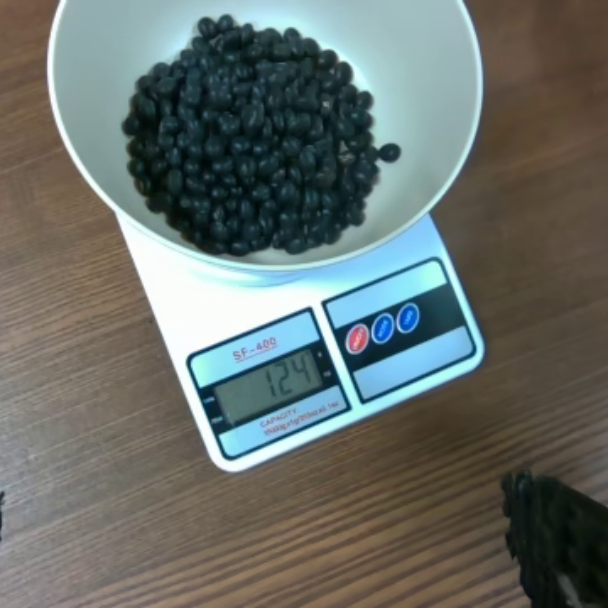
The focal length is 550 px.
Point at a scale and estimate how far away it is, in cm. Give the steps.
Pixel: (308, 347)
Edges: (167, 348), (443, 243)
Apparent size = sqrt((443 - 167)^2 + (348 - 243)^2) = 295 px
Actual size ≈ 15.1 cm
Distance from the camera = focal length * actual size / apparent size = 550 * 15.1 / 295 = 28.2 cm
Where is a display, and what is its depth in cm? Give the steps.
Pixel: (282, 380)
Edges: (220, 407), (316, 366)
Apparent size = sqrt((316 - 220)^2 + (407 - 366)^2) = 104 px
Actual size ≈ 5.2 cm
Distance from the camera = focal length * actual size / apparent size = 550 * 5.2 / 104 = 27.5 cm
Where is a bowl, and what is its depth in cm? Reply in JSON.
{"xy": [406, 43], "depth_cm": 25.1}
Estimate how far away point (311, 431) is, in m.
0.271
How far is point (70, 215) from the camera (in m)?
0.299
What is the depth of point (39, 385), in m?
0.281
